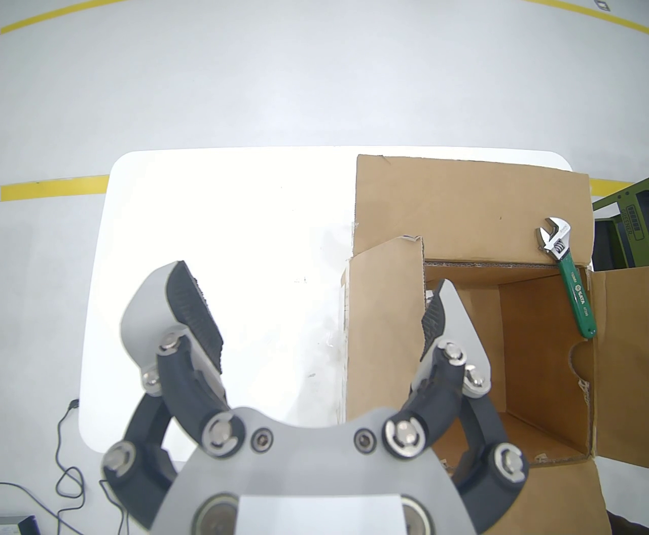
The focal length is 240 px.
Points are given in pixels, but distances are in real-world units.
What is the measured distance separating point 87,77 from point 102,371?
72.80 inches

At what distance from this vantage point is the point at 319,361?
0.426 m

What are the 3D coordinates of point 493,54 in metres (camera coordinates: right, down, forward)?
(1.040, -1.262, 1.282)

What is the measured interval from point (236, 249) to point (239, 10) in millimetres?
1793

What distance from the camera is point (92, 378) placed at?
0.423 m

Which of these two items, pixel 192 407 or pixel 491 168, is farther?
pixel 491 168

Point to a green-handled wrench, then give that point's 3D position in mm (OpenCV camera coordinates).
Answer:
(564, 268), at (301, -2, 273)

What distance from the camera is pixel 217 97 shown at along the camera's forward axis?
123.1 cm

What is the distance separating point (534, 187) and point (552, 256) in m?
0.088

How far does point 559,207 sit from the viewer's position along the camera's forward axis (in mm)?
281

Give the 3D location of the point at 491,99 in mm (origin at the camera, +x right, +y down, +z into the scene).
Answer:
(946, -922, 1224)

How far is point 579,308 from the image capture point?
0.885ft

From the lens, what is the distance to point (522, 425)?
34.5 cm

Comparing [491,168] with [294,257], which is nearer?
[491,168]

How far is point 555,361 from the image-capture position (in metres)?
0.312

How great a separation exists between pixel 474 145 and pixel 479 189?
3.933 feet

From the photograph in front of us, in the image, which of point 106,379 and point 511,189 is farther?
point 106,379

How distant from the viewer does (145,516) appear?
0.052m
